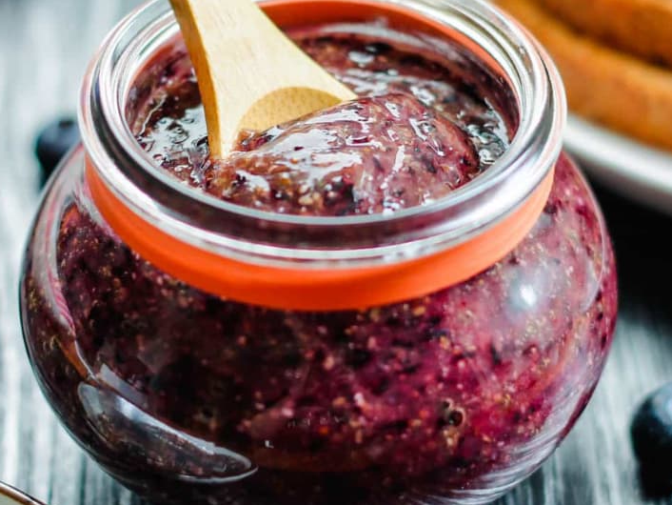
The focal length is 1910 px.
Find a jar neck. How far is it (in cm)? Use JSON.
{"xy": [301, 231], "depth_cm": 24.1}
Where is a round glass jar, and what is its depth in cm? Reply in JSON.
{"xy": [327, 349], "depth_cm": 24.7}
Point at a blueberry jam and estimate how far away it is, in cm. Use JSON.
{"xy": [324, 371], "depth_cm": 24.7}
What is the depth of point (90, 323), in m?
0.26
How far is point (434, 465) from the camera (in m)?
0.25
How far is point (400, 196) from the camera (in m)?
0.25
